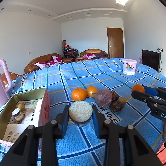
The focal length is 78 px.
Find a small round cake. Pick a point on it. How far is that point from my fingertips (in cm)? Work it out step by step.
Where the fingertips would meet: at (80, 107), depth ≈ 13.1 cm
Small round cake: at (80, 113), depth ≈ 10.2 cm
Ahead = object depth − fingertip depth = 10.2 − 13.1 = -2.9 cm
Right of the fingertips ≈ 0.1 cm
Down from the fingertips ≈ 0.0 cm
Total distance = √(ahead² + right² + down²) = √((-2.9)² + 0.1² + 0.0²) = 2.9 cm
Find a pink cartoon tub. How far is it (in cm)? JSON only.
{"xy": [129, 67], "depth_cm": 37.5}
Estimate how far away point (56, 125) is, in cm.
7.4
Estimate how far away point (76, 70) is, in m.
0.443
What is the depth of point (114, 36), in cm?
328.9
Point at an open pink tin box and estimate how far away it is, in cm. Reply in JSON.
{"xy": [46, 106], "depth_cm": 19.2}
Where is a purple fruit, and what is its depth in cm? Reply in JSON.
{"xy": [103, 97], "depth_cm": 18.2}
